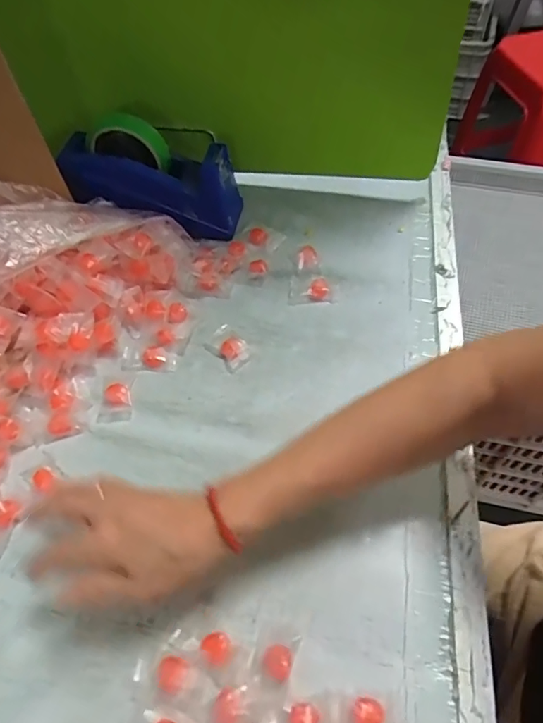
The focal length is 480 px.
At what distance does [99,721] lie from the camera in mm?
335

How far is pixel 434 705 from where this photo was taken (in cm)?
32.8

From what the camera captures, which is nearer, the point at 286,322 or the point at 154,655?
the point at 154,655

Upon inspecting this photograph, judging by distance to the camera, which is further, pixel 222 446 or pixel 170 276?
pixel 170 276

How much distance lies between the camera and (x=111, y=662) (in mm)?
352

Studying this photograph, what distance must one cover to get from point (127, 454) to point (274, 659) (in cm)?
21.6

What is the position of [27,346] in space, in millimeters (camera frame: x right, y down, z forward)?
(-245, -15, 479)

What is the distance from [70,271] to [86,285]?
0.067 ft

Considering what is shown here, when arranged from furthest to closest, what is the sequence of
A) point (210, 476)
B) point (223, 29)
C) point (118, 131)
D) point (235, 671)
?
point (118, 131), point (223, 29), point (210, 476), point (235, 671)

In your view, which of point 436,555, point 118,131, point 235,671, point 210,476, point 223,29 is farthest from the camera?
point 118,131

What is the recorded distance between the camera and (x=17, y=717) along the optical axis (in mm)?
340

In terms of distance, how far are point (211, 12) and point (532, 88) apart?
116.0 centimetres

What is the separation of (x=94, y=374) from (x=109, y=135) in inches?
10.75

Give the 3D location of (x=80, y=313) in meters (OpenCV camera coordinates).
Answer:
(-0.195, -0.049, 0.487)

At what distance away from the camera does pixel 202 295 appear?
0.546 m

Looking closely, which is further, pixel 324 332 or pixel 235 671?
pixel 324 332

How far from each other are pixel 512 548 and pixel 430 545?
0.542ft

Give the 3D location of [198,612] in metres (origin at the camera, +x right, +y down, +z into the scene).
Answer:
(-0.056, 0.194, 0.368)

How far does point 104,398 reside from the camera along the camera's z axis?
1.539 ft

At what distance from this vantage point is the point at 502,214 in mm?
1023

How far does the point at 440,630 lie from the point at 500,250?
0.848 m

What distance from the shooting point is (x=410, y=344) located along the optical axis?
494 millimetres

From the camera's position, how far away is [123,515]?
1.076ft
